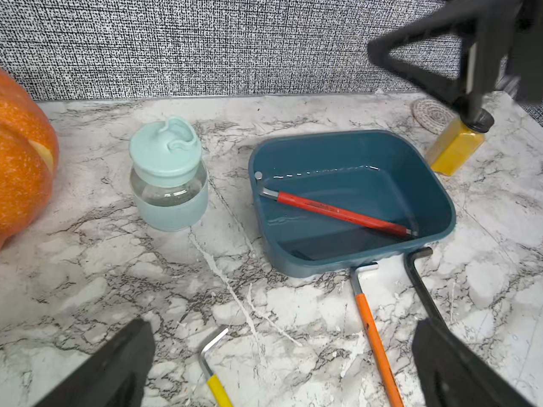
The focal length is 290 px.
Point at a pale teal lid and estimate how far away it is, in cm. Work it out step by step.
Location: (165, 146)
Endpoints: (133, 165), (199, 142)
Size in the image = √((199 − 133)² + (165 − 142)²) = 70 px
True size ≈ 6.2 cm
Depth = focal length × true size / size in the image = 290 × 6.2 / 70 = 25.7 cm
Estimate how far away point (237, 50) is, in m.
0.475
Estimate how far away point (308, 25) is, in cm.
48.1
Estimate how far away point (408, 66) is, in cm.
18.7
